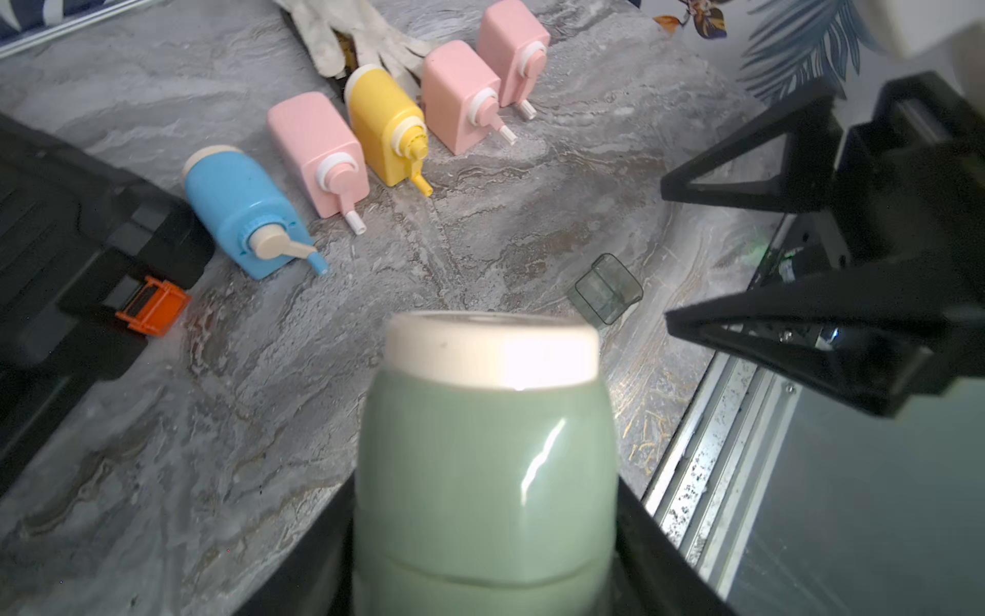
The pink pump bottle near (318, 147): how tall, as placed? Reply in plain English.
It's 7.8 centimeters tall.
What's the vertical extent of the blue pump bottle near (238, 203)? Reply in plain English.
Its top is 8.2 centimeters up.
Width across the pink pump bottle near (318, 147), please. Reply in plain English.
Around 5.6 centimeters, I'd say.
